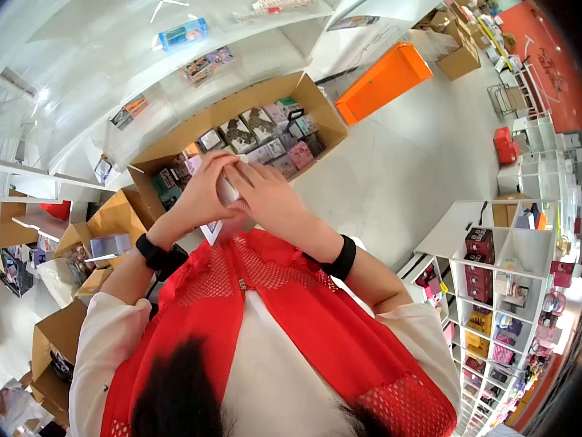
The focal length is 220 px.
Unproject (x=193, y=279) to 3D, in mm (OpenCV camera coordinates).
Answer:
(-164, 104, 345)

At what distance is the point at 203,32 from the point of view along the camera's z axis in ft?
1.401

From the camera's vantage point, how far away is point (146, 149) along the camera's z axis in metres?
0.683

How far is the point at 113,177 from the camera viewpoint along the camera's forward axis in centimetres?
68.8

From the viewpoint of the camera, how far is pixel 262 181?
1.040 ft

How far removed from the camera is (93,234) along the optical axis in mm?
781

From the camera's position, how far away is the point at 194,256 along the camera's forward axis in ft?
1.286

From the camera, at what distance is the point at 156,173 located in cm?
83.0

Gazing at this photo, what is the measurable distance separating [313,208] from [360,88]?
0.838 meters

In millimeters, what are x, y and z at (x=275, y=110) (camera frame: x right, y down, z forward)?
(-67, -512, 975)

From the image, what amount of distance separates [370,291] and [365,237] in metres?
1.249

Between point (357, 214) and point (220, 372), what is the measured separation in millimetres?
1465

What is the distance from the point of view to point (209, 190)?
1.023ft

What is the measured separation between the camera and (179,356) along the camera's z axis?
0.525 feet

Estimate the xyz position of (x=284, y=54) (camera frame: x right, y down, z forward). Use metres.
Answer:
(-0.010, -0.779, 0.855)

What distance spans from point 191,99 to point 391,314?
972 millimetres
